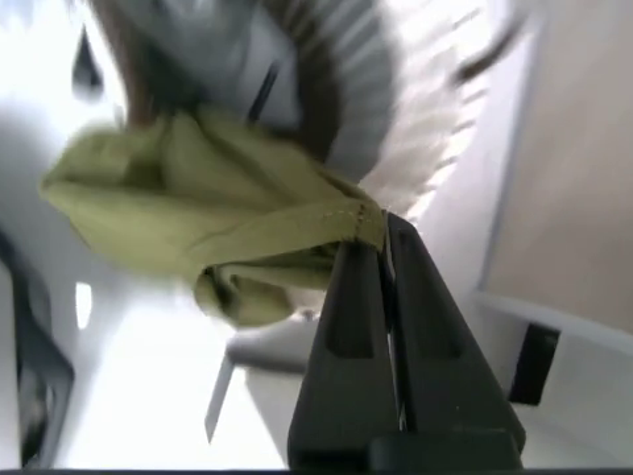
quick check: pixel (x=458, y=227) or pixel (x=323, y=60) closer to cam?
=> pixel (x=323, y=60)
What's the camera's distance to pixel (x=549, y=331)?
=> 104.7 cm
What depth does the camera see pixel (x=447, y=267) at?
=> 96.5 cm
